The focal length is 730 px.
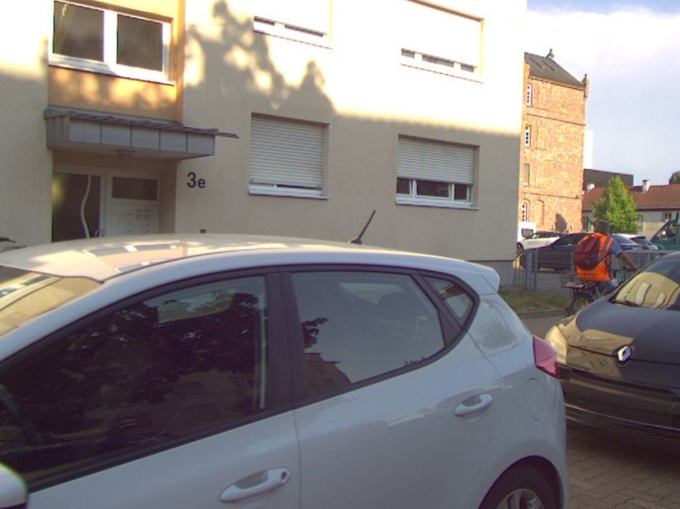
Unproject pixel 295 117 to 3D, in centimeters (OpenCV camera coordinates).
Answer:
(-82, -244, 1353)

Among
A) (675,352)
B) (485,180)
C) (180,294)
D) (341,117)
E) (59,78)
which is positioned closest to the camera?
(180,294)

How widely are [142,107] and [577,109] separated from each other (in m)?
72.3

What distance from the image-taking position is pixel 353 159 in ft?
46.7

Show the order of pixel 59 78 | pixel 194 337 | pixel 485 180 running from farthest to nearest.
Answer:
pixel 485 180
pixel 59 78
pixel 194 337

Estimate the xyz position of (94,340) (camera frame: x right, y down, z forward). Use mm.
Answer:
(-1070, 360, 3176)

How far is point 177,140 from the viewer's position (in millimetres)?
10757

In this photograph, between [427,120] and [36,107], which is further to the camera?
[427,120]

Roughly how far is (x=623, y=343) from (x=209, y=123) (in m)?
8.74

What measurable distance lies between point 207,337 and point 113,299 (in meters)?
1.79

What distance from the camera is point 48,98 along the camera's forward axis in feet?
36.0

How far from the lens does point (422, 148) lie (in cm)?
1553

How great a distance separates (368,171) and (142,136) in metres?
5.30

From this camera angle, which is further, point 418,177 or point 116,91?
point 418,177

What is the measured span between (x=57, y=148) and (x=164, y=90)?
2.01m

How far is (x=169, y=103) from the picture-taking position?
12.2 meters

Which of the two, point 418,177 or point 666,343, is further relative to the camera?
point 418,177

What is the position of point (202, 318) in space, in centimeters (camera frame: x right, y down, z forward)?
(-66, 30, 352)

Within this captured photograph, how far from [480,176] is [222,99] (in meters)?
6.63

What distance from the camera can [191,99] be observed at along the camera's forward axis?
12.1 metres

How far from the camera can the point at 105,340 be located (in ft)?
10.8

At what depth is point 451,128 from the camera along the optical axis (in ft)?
51.9

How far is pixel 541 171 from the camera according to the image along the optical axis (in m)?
74.4
